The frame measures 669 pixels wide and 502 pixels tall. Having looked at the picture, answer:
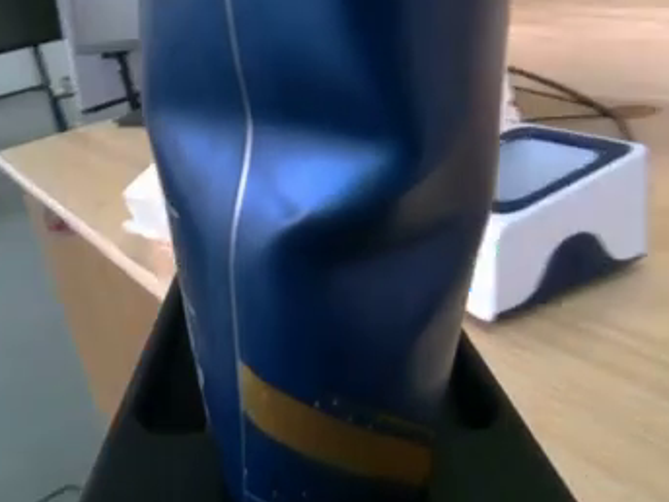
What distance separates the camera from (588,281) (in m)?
0.379

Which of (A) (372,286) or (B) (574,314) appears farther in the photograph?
(B) (574,314)

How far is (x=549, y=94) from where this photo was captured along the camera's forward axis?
0.734m

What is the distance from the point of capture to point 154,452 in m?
0.073

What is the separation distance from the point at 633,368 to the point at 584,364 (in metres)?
0.020

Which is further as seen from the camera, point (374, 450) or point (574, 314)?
point (574, 314)

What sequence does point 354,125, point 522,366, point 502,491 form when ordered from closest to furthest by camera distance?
point 354,125 < point 502,491 < point 522,366

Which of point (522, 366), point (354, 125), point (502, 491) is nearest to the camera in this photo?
point (354, 125)

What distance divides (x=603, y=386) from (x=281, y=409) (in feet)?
0.884

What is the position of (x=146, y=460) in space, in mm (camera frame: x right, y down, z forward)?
(-22, 24, 72)

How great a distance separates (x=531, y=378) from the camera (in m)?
0.309

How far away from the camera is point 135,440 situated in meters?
0.074

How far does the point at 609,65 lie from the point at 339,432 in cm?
71.4

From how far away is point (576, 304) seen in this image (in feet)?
1.179

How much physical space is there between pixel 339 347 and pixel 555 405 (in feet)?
0.849

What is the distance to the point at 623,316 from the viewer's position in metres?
0.343

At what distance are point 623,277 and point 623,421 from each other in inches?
4.79

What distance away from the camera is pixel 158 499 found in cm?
6.7

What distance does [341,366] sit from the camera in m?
0.059

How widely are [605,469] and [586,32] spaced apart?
557 millimetres

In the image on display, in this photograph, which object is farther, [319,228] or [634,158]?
[634,158]

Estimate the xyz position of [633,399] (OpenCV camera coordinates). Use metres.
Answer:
(0.125, 0.063, 0.287)

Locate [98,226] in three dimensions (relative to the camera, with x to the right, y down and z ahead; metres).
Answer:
(-0.237, -0.025, 0.614)
